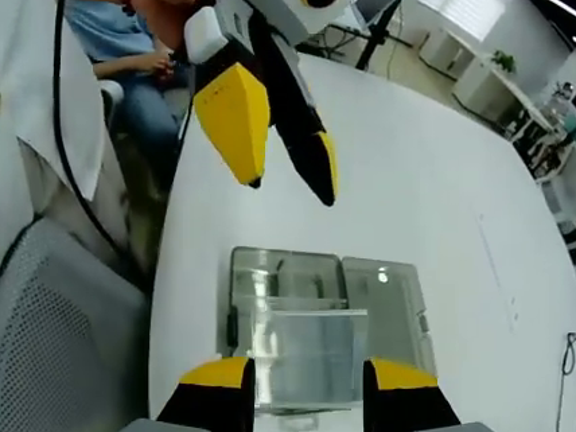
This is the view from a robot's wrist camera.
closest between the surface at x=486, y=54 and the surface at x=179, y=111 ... The surface at x=179, y=111.
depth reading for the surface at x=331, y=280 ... 30.7 cm.
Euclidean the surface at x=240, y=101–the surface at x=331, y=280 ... 24.6 cm.
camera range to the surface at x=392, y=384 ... 7.8 cm.
